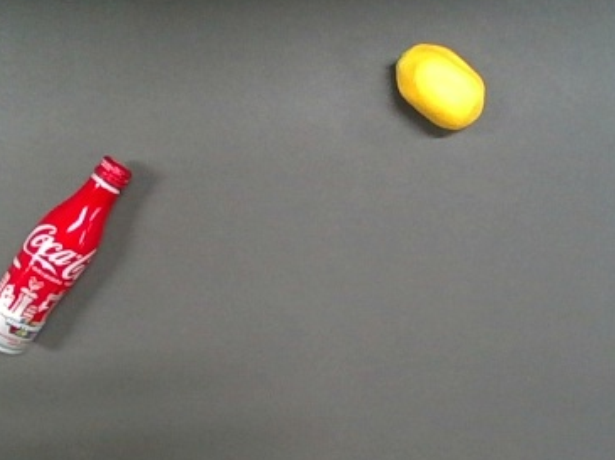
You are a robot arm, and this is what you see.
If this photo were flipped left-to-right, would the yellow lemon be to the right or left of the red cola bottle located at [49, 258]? Left
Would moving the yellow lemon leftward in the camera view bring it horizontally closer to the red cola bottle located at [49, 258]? Yes
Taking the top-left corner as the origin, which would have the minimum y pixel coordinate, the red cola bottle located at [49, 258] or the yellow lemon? The yellow lemon
